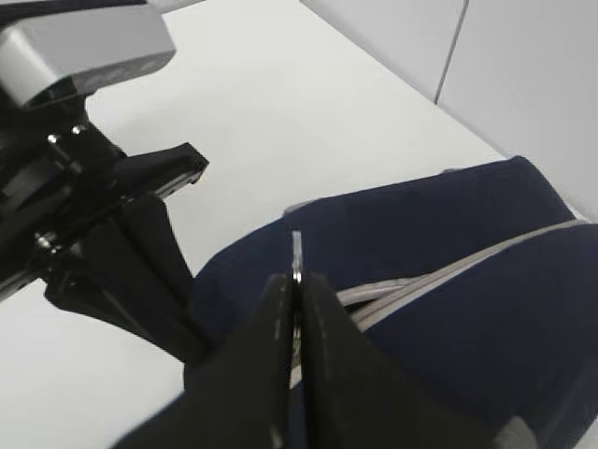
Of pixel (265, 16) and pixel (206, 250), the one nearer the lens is pixel (206, 250).
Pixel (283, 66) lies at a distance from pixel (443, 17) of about 23.5 cm.
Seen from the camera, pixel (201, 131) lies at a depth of 58.9 cm.
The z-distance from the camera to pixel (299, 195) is 51.7 cm.
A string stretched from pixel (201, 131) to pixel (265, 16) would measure 29.1 cm.
